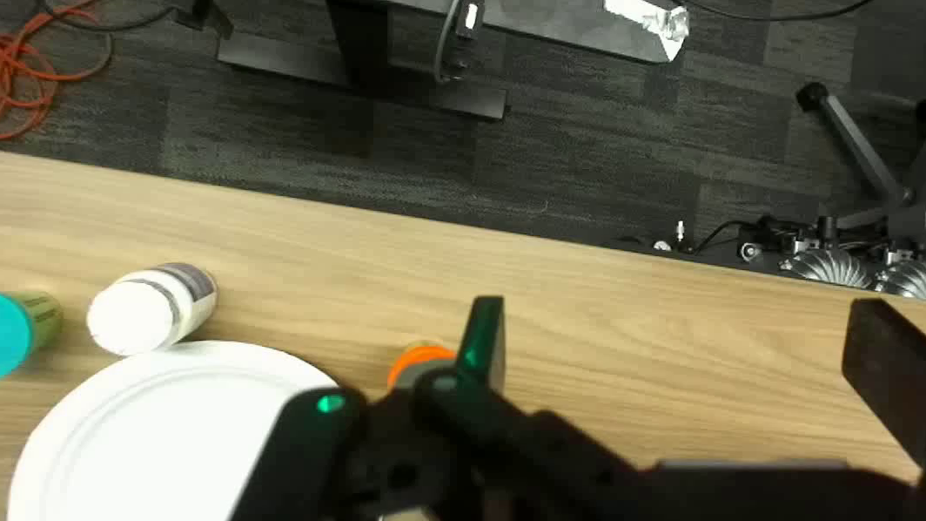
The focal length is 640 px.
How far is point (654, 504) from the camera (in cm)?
7.7
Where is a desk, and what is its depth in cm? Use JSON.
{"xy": [659, 333], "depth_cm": 50.7}
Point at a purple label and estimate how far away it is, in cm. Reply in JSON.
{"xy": [195, 284], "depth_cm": 38.1}
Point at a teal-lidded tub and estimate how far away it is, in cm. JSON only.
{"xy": [23, 333], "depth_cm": 35.3}
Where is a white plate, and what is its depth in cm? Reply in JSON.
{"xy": [172, 447], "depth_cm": 42.2}
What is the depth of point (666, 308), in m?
0.508
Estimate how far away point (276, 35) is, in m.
1.398
